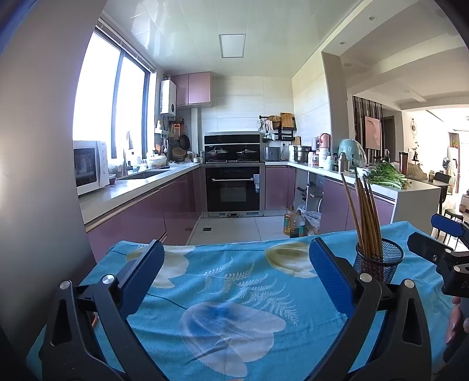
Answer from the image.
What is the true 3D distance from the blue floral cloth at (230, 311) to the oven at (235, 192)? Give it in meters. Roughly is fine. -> The vector from the blue floral cloth at (230, 311) to the oven at (235, 192) has a length of 2.32 m.
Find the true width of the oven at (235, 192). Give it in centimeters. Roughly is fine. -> The real-world width of the oven at (235, 192) is close to 84 cm.
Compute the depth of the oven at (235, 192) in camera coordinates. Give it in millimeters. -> Measured from the camera, the oven at (235, 192) is 2547 mm away.
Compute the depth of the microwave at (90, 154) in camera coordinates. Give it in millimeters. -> The range from the camera to the microwave at (90, 154) is 634 mm.
